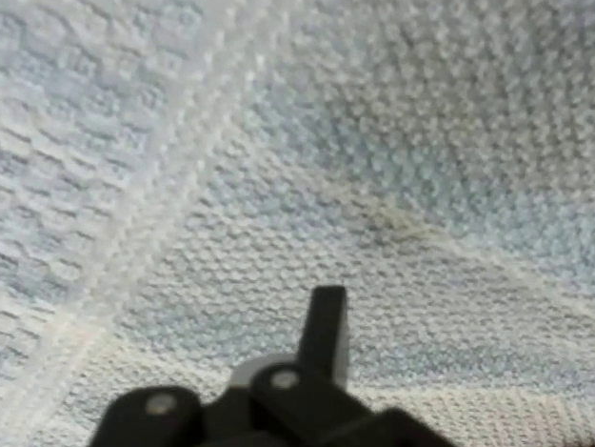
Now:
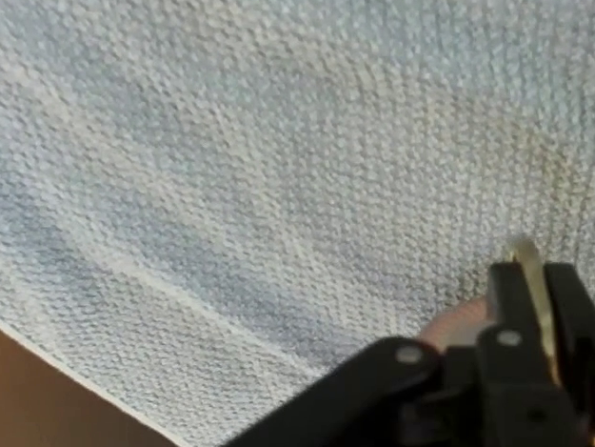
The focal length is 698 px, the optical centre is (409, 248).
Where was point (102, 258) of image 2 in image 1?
out of view
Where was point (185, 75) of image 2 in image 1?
hidden
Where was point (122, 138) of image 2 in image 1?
out of view
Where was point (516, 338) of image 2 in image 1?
on the gripper
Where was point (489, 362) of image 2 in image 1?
on the gripper
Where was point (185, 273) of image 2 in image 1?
out of view
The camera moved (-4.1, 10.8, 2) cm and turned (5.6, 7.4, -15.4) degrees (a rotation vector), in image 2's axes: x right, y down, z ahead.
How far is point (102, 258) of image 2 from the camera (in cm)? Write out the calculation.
In image 1: out of view, so can't triangulate
Depth ≈ 25.6 cm
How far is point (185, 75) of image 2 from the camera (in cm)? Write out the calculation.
In image 1: hidden, so can't triangulate
Depth ≈ 20.4 cm
